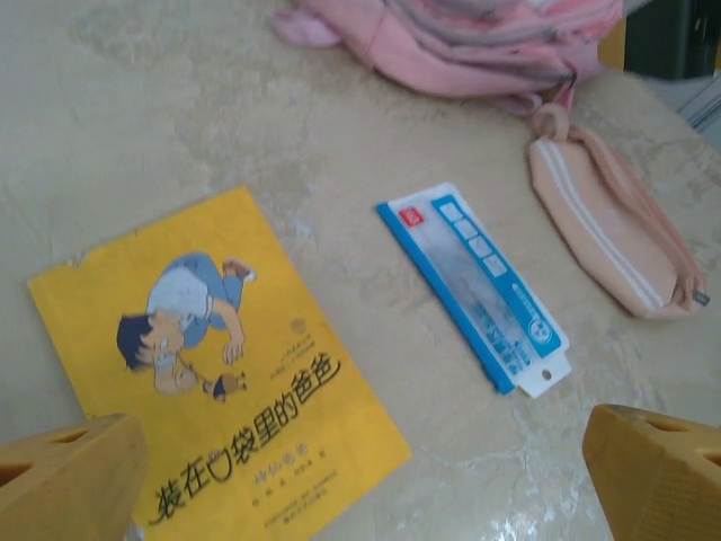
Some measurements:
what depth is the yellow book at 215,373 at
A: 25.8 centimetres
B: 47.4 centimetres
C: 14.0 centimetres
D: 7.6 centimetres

A

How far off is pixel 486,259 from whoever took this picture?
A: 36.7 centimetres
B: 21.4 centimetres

A

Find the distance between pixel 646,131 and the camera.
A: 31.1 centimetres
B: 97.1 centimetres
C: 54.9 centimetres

C

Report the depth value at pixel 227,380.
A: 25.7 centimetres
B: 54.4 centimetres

A

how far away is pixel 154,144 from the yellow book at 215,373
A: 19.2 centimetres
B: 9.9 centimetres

A

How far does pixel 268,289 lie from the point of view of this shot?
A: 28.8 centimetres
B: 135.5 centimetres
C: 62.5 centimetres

A

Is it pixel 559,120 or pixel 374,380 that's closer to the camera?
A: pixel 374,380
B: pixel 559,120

A

